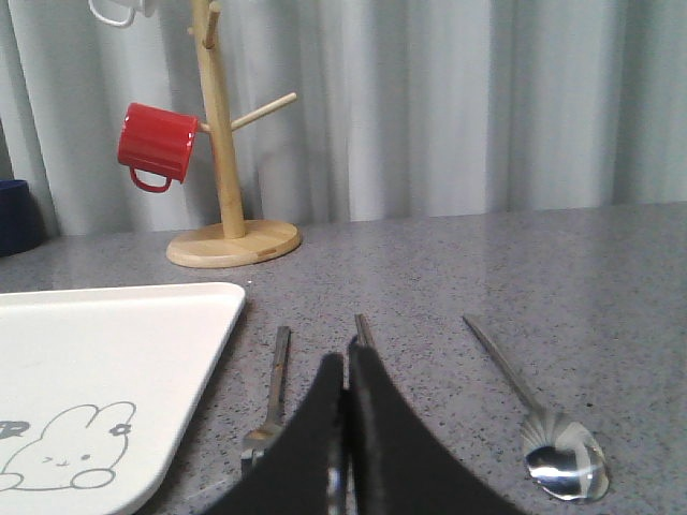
- Q: distance between pixel [667, 420] and pixel [309, 262]? Measure in centimetres. Format: JSON
- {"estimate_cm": 34.1}
- Work out how far pixel [585, 466] is from the camera's viewpoint. Measure in centimetres. Format: JSON
- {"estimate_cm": 24.1}
- How far back from the lens is pixel [309, 262]? Measure in centimetres. Format: JSON
- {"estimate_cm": 54.2}
- At what distance from the camera does pixel [615, 287] appear? Measure in centimetres. Format: JSON
- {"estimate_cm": 44.0}
